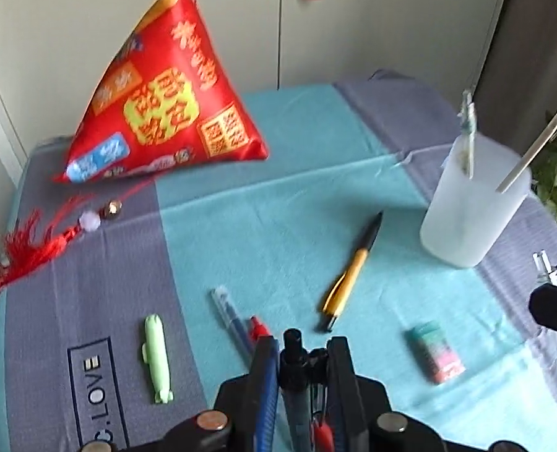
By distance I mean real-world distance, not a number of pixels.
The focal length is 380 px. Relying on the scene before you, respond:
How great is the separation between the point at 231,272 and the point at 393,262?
5.45 inches

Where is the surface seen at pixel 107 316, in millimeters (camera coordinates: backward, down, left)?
(-280, 70, 140)

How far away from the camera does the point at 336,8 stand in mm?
622

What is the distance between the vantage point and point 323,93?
49.6 centimetres

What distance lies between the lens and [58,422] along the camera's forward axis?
8.58 inches

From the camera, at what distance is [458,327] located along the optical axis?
0.27m

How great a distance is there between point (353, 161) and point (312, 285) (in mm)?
159

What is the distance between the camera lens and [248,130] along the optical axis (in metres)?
0.37

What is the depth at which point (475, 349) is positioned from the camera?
26.0 cm

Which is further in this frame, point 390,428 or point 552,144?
point 552,144

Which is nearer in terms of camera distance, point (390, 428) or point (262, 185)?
point (390, 428)

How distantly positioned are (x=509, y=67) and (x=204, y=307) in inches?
37.41

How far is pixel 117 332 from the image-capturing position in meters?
0.27

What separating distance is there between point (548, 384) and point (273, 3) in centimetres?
66.8

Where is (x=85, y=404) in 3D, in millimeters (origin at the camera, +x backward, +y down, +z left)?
(-231, 127, 145)

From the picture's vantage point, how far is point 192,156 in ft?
1.18

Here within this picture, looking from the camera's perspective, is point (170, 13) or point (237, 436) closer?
point (237, 436)
